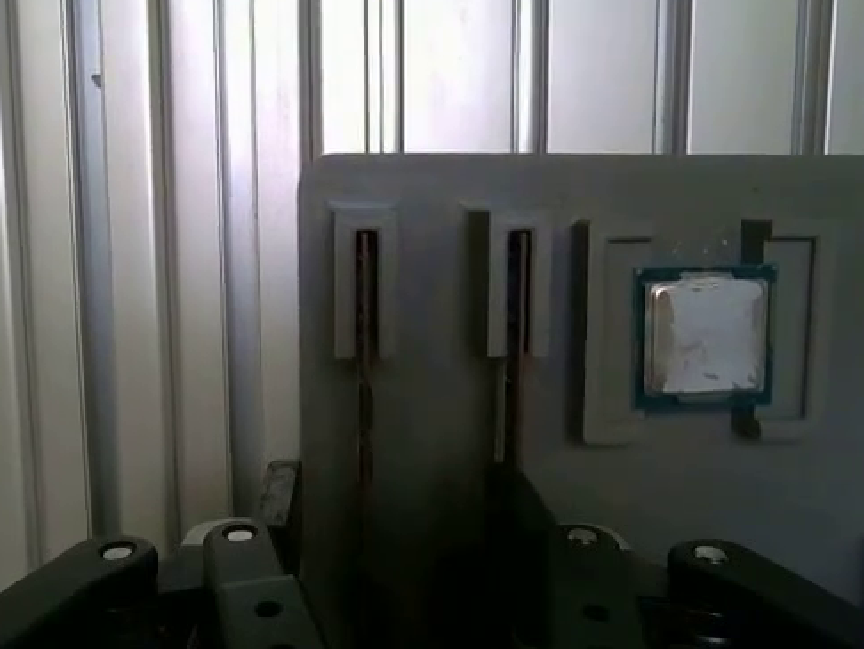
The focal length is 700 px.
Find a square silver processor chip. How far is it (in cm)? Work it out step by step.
Pixel: (704, 319)
Opposite edges: (704, 399), (707, 273)
Size in pixels = √((707 − 704)² + (399 − 273)²) = 126 px
Physical size ≈ 3.2 cm
Distance from the camera = focal length × physical size / size in pixels = 700 × 3.2 / 126 = 17.8 cm
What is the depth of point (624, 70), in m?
0.19
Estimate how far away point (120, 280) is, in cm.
19.1
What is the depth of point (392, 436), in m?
0.19
